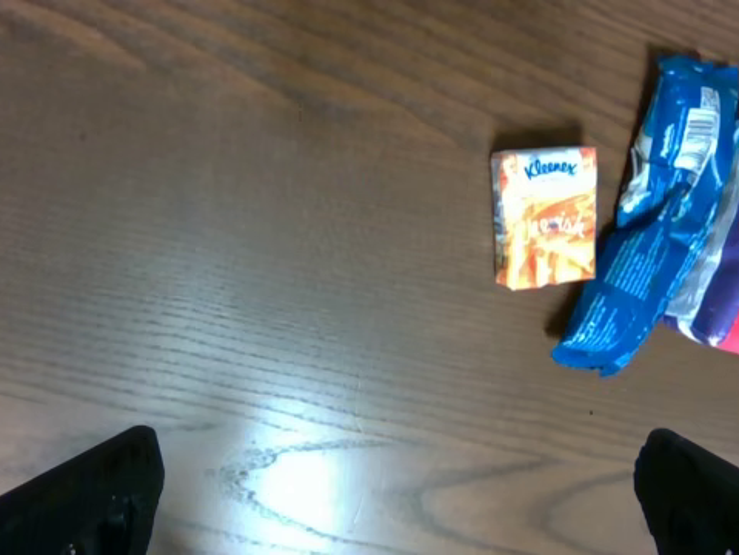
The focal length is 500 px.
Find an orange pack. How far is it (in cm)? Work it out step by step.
Pixel: (544, 178)
Endpoints: (543, 150), (549, 284)
Apparent size = √((549 - 543)² + (284 - 150)²) = 134 px
True size ≈ 7.2 cm
Depth = focal length × true size / apparent size = 500 × 7.2 / 134 = 26.9 cm
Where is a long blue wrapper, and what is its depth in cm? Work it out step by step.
Pixel: (685, 141)
Endpoints: (600, 373), (714, 65)
Apparent size = √((714 - 600)² + (373 - 65)²) = 328 px
True size ≈ 18.8 cm
Depth = focal length × true size / apparent size = 500 × 18.8 / 328 = 28.7 cm
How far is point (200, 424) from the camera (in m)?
0.285
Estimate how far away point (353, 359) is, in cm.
29.5
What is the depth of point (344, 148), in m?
0.267
